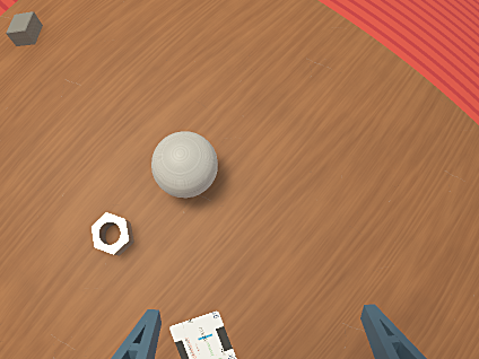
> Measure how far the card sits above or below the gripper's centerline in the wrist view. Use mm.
down 196 mm
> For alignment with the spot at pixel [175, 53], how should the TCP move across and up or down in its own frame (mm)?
left 86 mm and up 85 mm
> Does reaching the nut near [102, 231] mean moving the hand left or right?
left
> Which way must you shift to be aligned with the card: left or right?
left
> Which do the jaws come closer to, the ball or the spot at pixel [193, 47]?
the ball
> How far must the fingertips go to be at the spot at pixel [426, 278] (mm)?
approx. 315 mm
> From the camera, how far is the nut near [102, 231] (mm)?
approx. 352 mm
